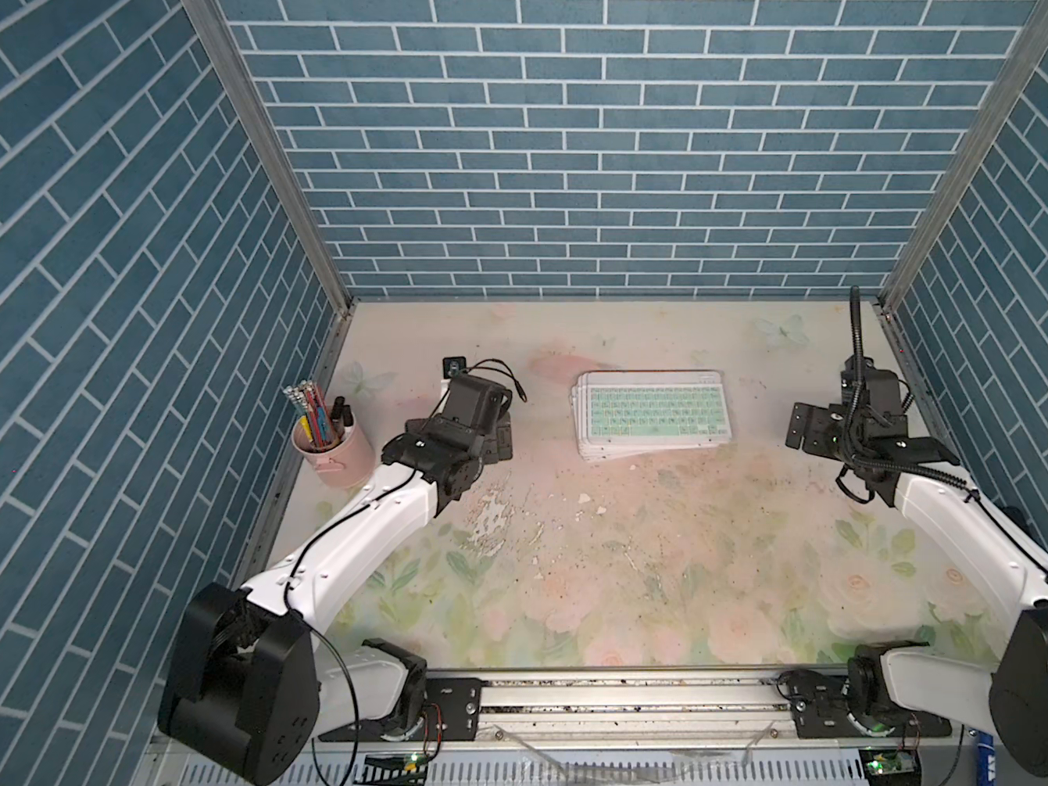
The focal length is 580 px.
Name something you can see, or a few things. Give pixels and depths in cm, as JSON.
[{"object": "green key keyboard", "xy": [622, 408], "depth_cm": 102.3}, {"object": "white key keyboard", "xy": [590, 453], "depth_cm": 98.6}]
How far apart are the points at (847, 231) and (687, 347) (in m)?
0.391
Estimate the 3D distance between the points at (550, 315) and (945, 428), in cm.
80.3
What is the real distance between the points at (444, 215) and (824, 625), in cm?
94.4
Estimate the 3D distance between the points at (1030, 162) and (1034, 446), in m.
0.434
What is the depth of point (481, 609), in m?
0.837
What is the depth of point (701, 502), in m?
0.948
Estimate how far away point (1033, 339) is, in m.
0.872
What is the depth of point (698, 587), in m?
0.858
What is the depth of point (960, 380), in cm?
105.3
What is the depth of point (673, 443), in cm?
99.3
